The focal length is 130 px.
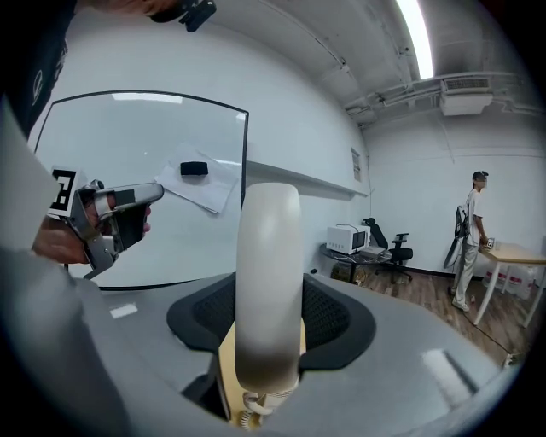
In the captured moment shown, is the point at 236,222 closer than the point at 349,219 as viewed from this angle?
Yes

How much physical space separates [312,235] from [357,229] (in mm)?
489

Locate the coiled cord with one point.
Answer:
(252, 408)

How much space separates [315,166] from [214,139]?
1.00 m

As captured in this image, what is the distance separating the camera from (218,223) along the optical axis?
1.844 ft

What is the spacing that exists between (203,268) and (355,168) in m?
2.40

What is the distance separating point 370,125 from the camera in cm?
211.4

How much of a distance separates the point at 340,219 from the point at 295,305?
2.02 m

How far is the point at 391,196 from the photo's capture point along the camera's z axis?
1.97 m

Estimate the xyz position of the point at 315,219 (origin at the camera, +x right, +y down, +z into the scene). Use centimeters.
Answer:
(49.1, 5.3, 147.3)

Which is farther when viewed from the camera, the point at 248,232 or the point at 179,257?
the point at 179,257

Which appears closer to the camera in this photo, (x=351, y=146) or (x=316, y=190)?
(x=316, y=190)

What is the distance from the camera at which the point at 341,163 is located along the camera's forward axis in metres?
1.57

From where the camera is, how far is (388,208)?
6.622ft

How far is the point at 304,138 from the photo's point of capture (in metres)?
1.15

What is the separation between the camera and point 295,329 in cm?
7.5

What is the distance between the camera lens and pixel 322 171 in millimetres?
1302

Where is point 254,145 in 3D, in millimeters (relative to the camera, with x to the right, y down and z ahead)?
(-130, -486, 831)
